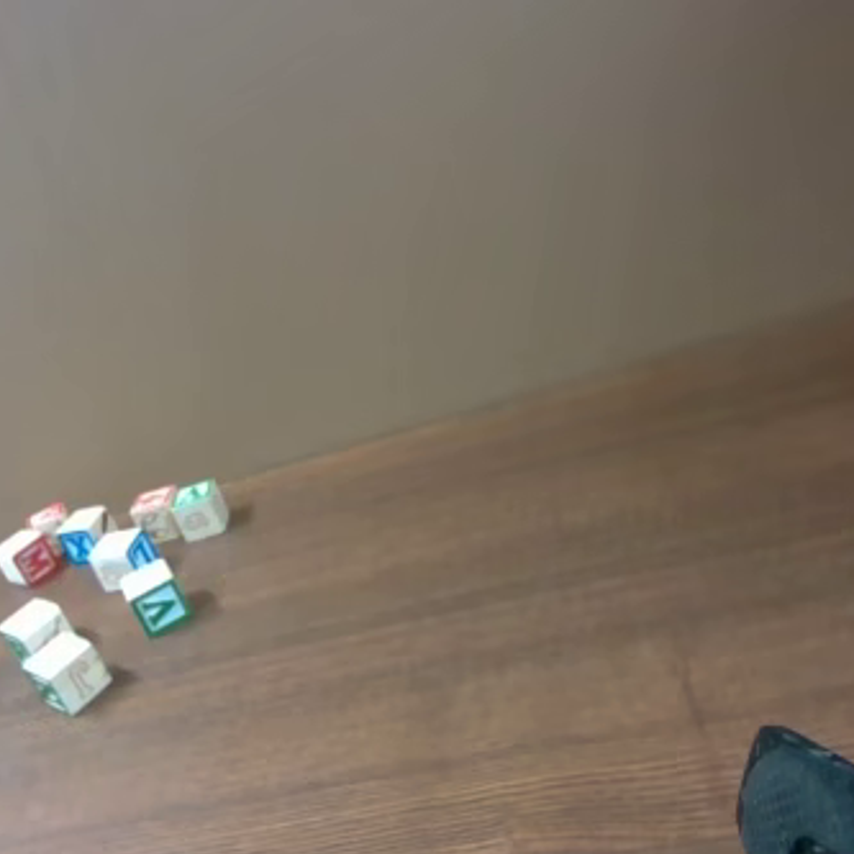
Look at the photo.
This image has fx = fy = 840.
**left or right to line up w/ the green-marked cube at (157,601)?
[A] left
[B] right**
A

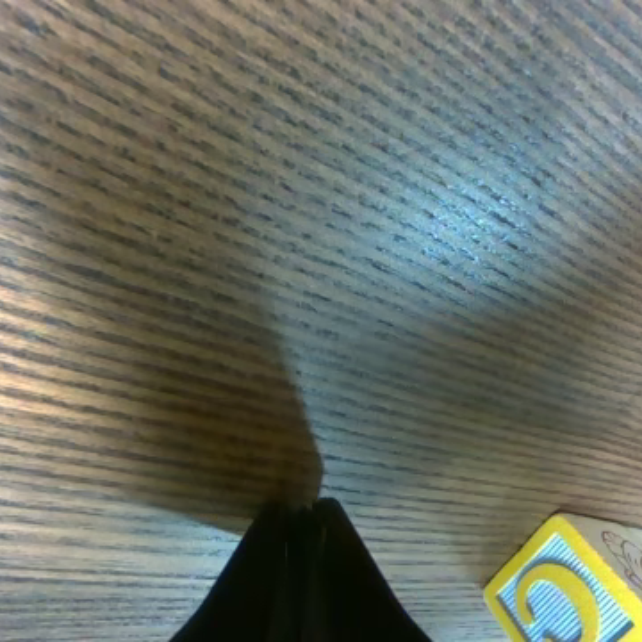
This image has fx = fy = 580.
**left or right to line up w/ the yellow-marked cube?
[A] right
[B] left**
A

